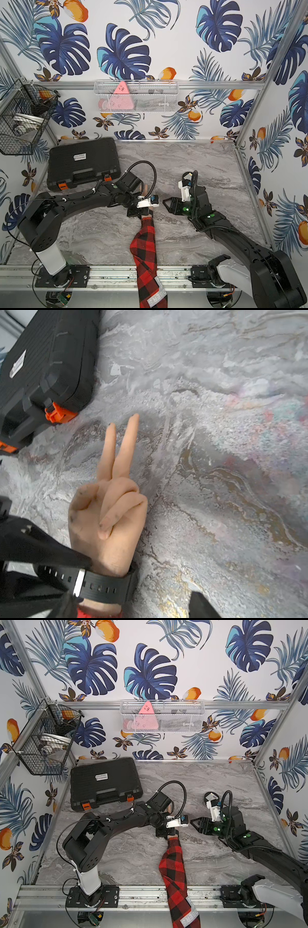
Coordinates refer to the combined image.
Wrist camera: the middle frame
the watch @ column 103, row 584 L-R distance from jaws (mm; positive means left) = +29
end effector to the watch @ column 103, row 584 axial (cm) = 6.6
